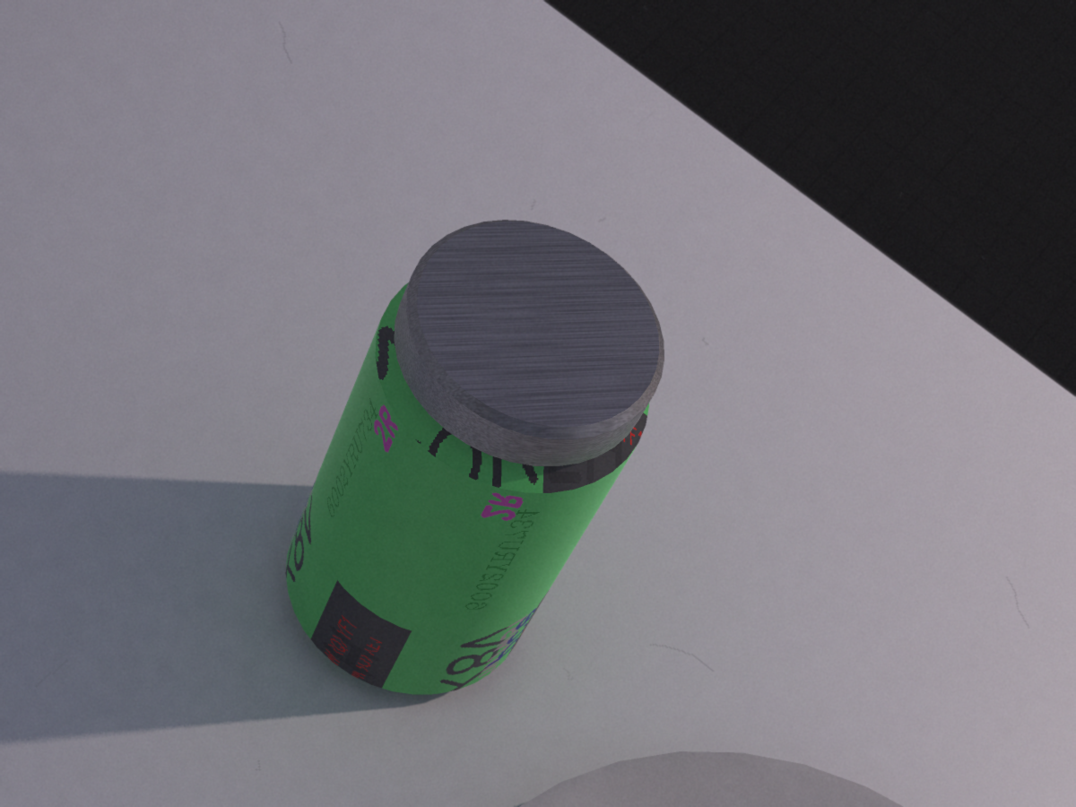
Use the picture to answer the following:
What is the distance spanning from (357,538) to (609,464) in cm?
6.8

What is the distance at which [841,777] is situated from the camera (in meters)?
0.575

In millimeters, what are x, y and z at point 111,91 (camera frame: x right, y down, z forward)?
(-128, -94, 657)

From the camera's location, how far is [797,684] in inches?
24.01

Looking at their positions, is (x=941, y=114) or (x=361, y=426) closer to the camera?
(x=361, y=426)

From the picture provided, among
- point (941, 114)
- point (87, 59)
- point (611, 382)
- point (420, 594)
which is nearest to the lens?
point (611, 382)

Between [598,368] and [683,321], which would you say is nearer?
[598,368]

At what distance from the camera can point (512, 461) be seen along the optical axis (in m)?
0.482

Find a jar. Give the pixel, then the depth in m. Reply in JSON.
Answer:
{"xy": [472, 454], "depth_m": 0.485}

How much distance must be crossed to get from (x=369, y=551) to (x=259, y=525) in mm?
72

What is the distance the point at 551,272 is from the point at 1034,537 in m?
0.234

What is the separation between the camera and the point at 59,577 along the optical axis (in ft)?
1.838

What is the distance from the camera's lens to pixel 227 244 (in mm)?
638

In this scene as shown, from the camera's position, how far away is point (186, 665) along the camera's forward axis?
557mm

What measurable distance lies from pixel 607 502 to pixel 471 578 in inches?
4.51

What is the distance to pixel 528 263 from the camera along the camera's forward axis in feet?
1.639

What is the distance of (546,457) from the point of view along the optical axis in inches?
18.96

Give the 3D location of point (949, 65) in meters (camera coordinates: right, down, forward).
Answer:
(0.372, -0.305, 1.976)
